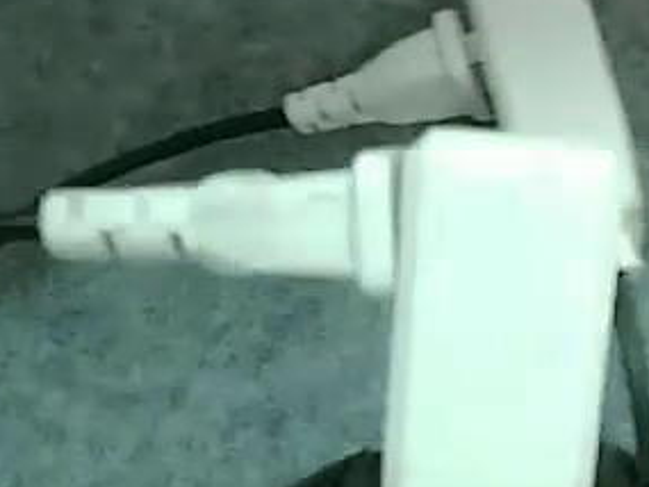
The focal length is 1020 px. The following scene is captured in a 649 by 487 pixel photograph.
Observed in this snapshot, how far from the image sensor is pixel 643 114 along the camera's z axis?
21.0cm

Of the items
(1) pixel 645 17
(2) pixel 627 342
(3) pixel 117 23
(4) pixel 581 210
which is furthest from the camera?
(3) pixel 117 23

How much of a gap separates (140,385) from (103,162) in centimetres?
5.1

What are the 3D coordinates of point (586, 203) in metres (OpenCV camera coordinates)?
(0.026, -0.004, 0.100)

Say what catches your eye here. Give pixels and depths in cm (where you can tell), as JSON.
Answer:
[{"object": "white socket block", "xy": [502, 342], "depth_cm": 10.2}, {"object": "seated plug", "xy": [215, 230]}]

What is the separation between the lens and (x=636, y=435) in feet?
0.604

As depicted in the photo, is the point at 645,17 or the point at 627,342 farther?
the point at 645,17

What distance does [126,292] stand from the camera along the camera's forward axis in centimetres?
22.3

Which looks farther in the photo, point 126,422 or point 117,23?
point 117,23

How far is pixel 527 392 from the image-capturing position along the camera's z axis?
0.103 meters

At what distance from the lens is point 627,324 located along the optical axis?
193 millimetres

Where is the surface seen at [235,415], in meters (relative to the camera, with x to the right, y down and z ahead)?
(-0.018, 0.034, 0.209)

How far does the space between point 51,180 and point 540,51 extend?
11.0cm

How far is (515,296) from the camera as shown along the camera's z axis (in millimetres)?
101

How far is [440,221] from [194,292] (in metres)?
0.126

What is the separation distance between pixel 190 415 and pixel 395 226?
119 millimetres

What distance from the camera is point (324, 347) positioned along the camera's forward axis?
8.24 inches

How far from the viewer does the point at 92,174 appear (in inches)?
9.13
